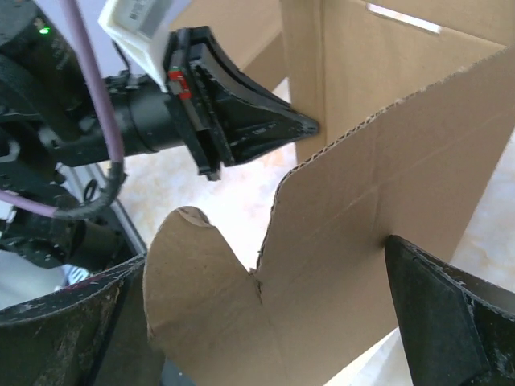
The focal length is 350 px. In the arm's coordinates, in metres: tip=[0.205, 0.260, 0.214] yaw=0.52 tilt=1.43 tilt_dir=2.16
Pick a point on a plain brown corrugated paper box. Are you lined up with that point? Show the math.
Plain brown corrugated paper box: at (273, 326)
Where the gripper would land, going straight down: (388, 326)
Offset right in the picture ≈ -0.003 m
Offset up in the picture ≈ -0.034 m
Picture right, in the arm's axes = (cos(yaw), sin(yaw)) = (cos(0.52), sin(0.52)) = (0.868, 0.497)
Picture up, in the arm's axes = (-sin(yaw), cos(yaw)) = (-0.497, 0.868)
Move = offset right × picture right + offset up × picture up = -0.003 × (0.868, 0.497) + (-0.034) × (-0.497, 0.868) = (0.014, -0.031) m
New position = tip + move = (0.205, 0.260) + (0.014, -0.031) = (0.219, 0.229) m
Distance to move = √(0.014² + (-0.031)²) = 0.034 m
Lined up (within 0.02 m)? 0.034 ≥ 0.02, so no
